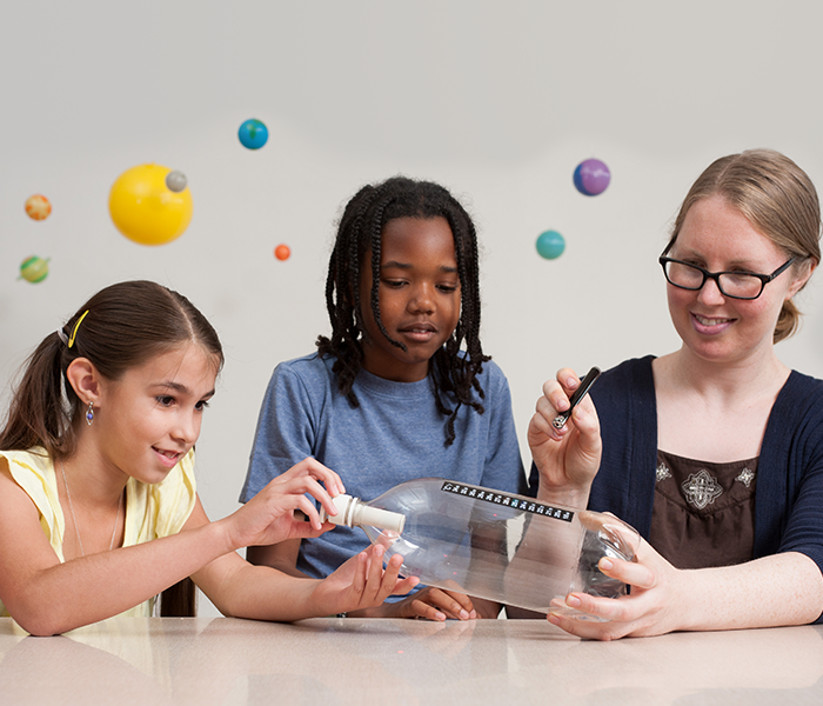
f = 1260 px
> Can you tell if the black marker pen at (576, 398) is more than 3 feet away from the camera?
yes
> Which of the boy's blue t-shirt at (376, 440) and the large transparent bottle at (493, 541) is at the front, depth-wise?
the large transparent bottle
> Estimate depth: the woman with eyeglasses at (709, 425).
4.7 feet
